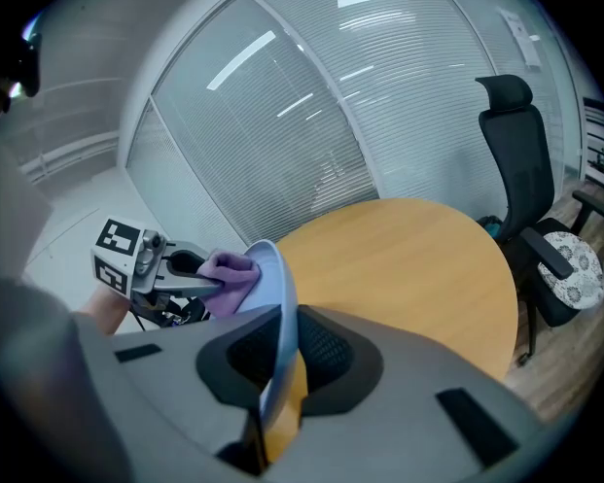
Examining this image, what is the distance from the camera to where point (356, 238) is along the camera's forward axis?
53.6cm

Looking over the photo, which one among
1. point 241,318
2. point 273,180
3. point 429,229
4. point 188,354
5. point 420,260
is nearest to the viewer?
point 188,354

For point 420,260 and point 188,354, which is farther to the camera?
point 420,260

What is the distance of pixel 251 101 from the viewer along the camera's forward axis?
0.600 m

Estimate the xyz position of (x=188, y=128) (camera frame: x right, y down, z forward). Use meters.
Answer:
(-0.822, -0.812, 0.720)

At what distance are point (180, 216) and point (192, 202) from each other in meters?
0.313

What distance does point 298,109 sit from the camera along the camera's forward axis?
60.5cm

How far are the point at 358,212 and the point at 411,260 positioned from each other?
1.371 feet

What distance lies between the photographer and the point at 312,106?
58.4 cm

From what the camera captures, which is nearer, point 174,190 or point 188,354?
point 188,354

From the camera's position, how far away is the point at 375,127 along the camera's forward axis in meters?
0.584

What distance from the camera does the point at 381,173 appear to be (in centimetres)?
71.3

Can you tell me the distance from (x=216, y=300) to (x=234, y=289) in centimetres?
4.3

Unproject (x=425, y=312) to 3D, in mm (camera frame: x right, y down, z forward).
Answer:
(239, 140, 223)

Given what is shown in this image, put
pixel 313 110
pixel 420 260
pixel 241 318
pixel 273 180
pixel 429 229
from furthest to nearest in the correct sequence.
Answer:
pixel 273 180 > pixel 313 110 > pixel 429 229 > pixel 420 260 > pixel 241 318

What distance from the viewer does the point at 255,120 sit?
665 mm

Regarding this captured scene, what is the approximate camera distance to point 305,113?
61.1 centimetres

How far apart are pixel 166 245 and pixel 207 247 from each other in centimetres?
142.1

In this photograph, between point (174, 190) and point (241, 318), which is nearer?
point (241, 318)

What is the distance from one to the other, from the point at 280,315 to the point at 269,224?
1.022 meters

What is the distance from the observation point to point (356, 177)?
764 millimetres

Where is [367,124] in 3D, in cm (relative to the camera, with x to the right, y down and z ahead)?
(33.6, -58.6, 58.5)

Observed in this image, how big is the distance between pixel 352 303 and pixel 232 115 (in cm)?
110.5
